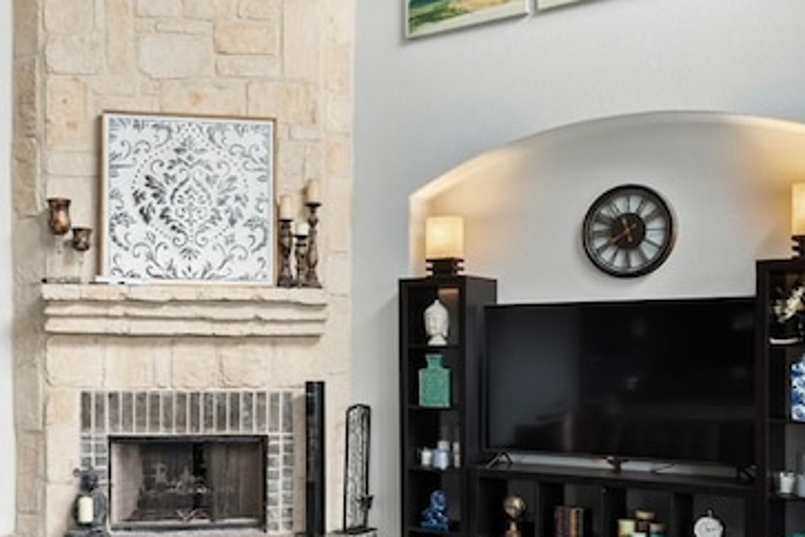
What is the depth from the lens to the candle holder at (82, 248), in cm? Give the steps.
Edge pixels: (89, 226), (82, 280)
Physical span across the view ≈ 28.8 cm
Span in the image = √((89 - 82)² + (280 - 226)²) = 54 px
Focal length ≈ 980 px
Distance = focal length × physical span / span in the image = 980 × 28.8 / 54 = 522.7 cm
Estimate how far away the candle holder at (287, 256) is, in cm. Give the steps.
Edge pixels: (287, 218), (286, 287)
Physical span across the view ≈ 37.8 cm
Span in the image = √((287 - 286)² + (287 - 218)²) = 69 px
Distance = focal length × physical span / span in the image = 980 × 37.8 / 69 = 536.9 cm
